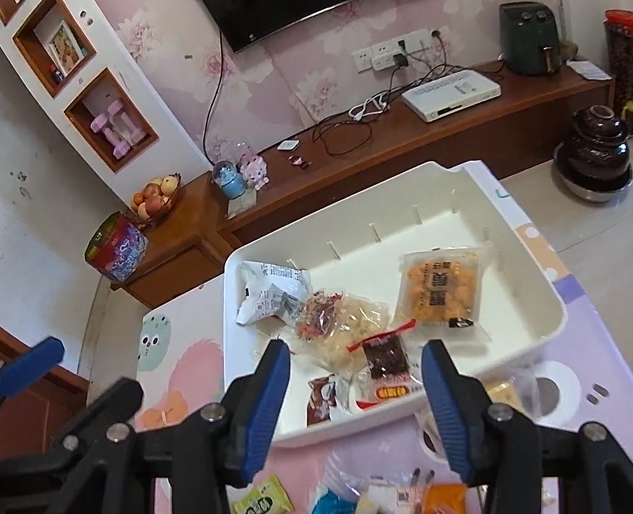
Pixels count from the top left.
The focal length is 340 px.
Estimate how far from the lens the surface at <372, 94> is.
Answer: Roughly 1278 millimeters
need distance the surface at <372, 94> to the surface at <99, 185>
Answer: Roughly 2358 millimeters
How far is it from the surface at <363, 399> over to the surface at <352, 501>?
Answer: Roughly 106 millimeters
what depth is the surface at <105, 321> at
Answer: Roughly 1952 millimeters
Which is nearer to us in this shot, the surface at <153, 391> or the surface at <451, 100>?
Answer: The surface at <153, 391>
Please estimate how far the surface at <153, 391> lies from the surface at <451, 100>.
Answer: Roughly 1181 millimeters
I'm trying to figure out how much farther back the surface at <99, 185> is than the surface at <352, 501>. Any idea?
Answer: Roughly 2132 millimeters
